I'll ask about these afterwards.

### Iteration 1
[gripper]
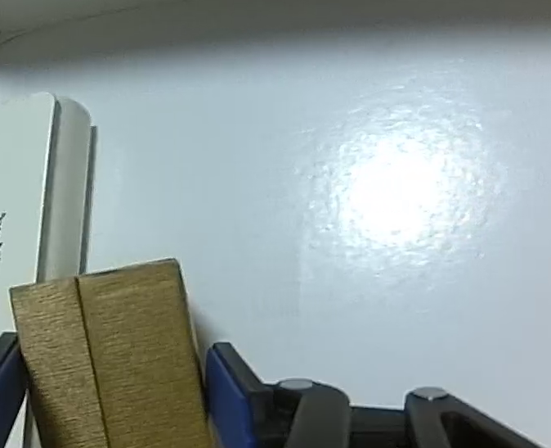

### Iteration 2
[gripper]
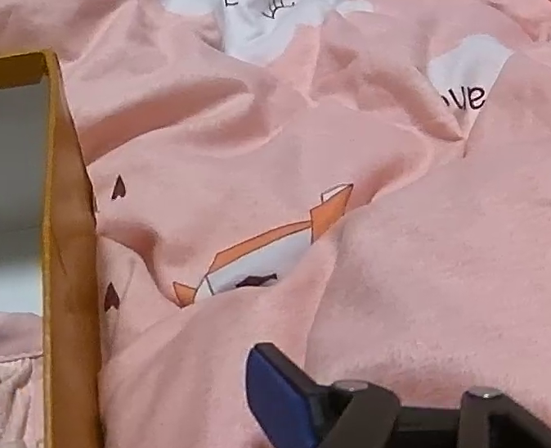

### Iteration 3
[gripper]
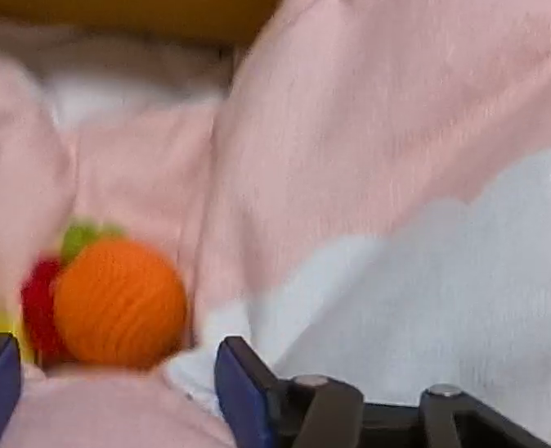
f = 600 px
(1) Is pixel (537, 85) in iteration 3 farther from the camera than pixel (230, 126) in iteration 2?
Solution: no
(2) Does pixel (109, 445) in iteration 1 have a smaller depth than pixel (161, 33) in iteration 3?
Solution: yes
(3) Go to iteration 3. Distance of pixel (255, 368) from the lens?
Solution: 11.6 cm
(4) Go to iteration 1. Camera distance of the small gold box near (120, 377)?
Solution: 12.9 cm
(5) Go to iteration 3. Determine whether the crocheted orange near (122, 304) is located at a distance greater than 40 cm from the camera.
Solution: no
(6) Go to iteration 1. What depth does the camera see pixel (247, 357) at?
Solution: 20.5 cm
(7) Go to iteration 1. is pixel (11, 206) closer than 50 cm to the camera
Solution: yes
